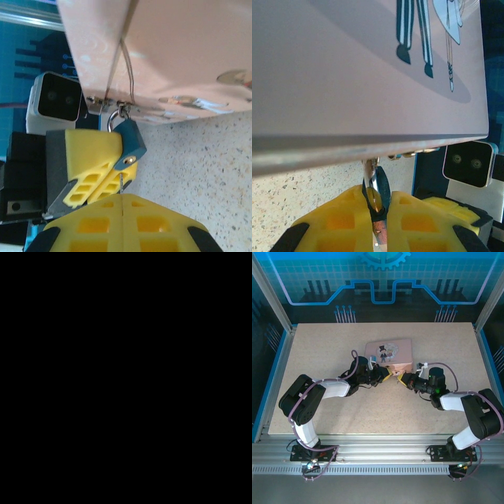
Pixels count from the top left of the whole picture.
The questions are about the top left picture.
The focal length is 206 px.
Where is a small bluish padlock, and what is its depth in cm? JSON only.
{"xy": [128, 137], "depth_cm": 12.5}
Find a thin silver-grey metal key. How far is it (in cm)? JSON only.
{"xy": [122, 183], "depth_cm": 14.8}
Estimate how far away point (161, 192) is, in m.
0.291
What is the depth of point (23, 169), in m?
0.159
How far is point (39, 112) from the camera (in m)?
0.183
